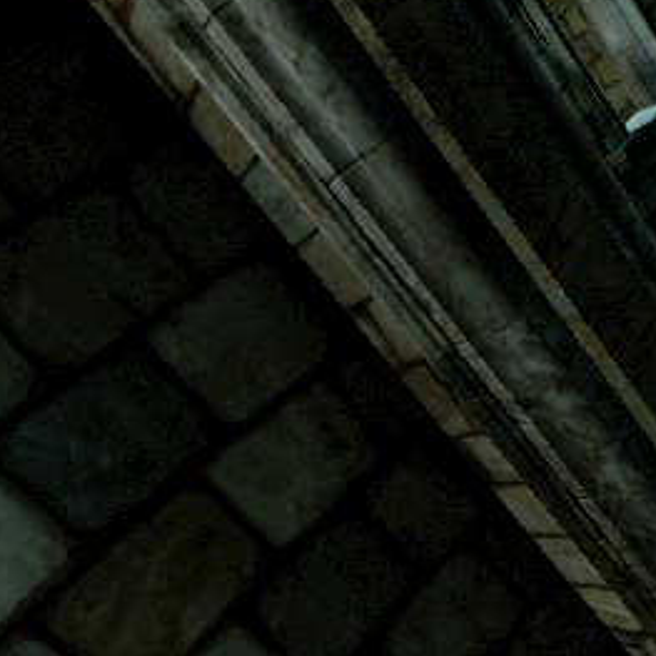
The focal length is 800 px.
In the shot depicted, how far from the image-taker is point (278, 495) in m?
2.24

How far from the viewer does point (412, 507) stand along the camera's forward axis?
2.37m

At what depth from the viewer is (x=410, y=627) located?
7.49 ft

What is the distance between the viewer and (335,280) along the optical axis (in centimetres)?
237

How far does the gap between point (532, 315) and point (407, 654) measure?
108 centimetres

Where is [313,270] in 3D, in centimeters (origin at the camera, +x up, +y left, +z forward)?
(15, 2, 242)

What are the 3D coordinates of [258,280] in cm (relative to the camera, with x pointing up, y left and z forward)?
(12, 17, 234)

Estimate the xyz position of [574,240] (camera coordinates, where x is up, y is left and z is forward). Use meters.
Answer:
(0.20, -0.60, 1.89)

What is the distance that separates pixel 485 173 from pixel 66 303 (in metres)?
1.08

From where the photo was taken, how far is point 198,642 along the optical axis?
6.79 feet

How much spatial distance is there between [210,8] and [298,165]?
0.36 m

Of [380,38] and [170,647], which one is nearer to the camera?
[380,38]

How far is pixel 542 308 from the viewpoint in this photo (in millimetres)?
1958

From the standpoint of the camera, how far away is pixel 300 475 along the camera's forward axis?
227 cm

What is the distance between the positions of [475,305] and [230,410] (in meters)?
0.75

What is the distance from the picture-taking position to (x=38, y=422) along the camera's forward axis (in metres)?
2.07

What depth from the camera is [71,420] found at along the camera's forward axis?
209 centimetres

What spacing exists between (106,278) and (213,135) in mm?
484

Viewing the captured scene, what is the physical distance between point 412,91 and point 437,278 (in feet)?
1.39
